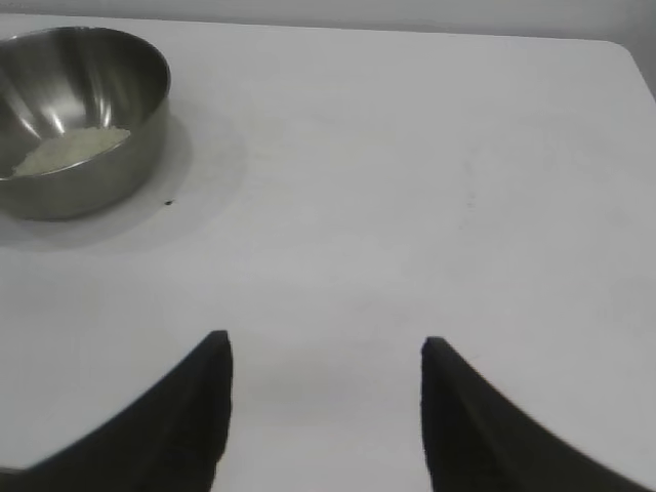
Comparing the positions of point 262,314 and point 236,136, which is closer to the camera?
point 262,314

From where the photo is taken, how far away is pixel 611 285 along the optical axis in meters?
0.376

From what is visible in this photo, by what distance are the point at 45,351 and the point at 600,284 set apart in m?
0.380

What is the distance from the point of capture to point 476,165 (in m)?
0.451

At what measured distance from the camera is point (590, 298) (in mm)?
369

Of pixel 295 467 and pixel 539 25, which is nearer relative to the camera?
pixel 295 467

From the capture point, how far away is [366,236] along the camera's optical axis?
40.3 centimetres

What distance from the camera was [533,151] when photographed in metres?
0.462

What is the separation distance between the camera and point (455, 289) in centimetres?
37.4

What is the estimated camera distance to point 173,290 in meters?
0.374

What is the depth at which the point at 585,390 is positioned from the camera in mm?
329

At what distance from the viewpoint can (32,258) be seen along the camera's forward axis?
39.5 cm

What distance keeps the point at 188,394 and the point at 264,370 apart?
0.836 ft

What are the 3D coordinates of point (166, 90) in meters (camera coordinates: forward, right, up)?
(0.402, -0.125, 0.109)

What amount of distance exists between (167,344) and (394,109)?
29.8cm

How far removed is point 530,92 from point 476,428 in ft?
1.621

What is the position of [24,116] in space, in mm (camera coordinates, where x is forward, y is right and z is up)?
(456, -264, 102)

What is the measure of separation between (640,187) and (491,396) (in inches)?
16.23

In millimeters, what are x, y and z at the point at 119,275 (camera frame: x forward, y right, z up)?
(383, -153, -29)

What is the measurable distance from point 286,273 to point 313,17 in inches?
14.03

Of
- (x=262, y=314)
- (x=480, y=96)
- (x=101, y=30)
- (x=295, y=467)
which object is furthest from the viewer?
(x=480, y=96)

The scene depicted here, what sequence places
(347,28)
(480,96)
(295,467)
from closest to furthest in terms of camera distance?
1. (295,467)
2. (480,96)
3. (347,28)

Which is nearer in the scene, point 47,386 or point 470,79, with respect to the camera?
point 47,386
